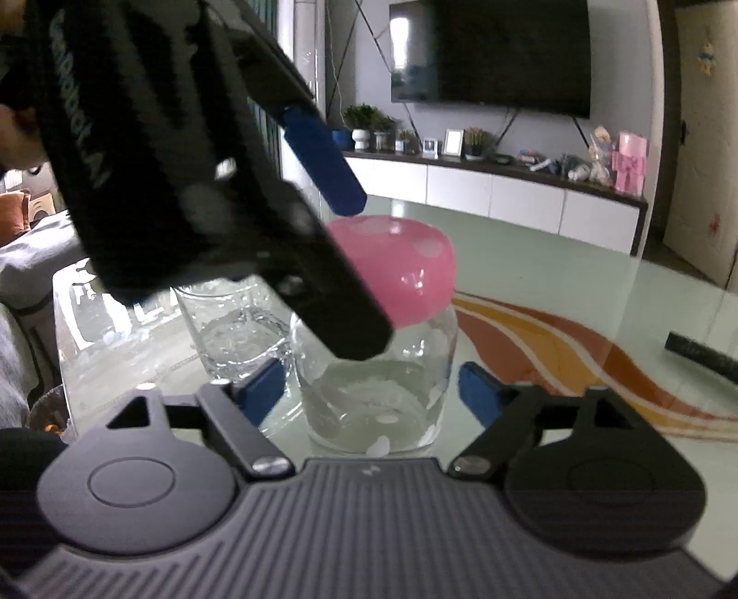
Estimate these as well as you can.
how far apart the wall TV located at (489, 51) and pixel (174, 347)
In m, please.
1.93
